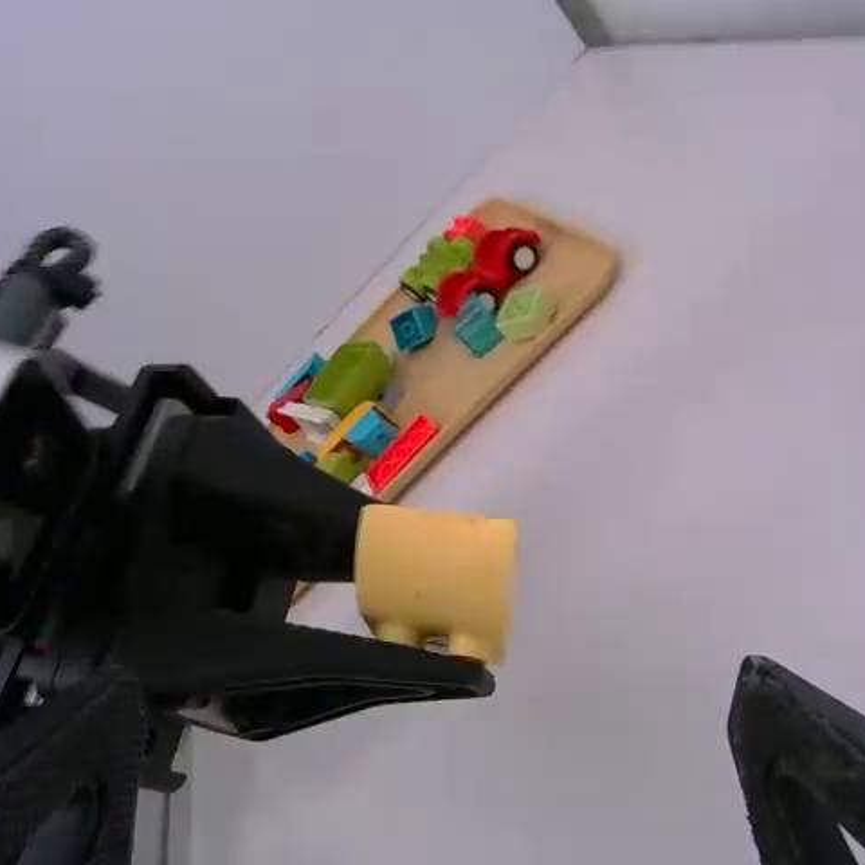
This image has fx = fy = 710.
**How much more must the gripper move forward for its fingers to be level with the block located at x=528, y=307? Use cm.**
roughly 41.2 cm

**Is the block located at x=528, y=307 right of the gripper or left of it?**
right

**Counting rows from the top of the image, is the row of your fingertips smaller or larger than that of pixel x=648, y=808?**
smaller

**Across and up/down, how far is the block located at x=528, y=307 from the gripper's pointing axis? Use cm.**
6.6 cm right, then 5.8 cm down

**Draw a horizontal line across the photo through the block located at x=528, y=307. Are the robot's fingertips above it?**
no

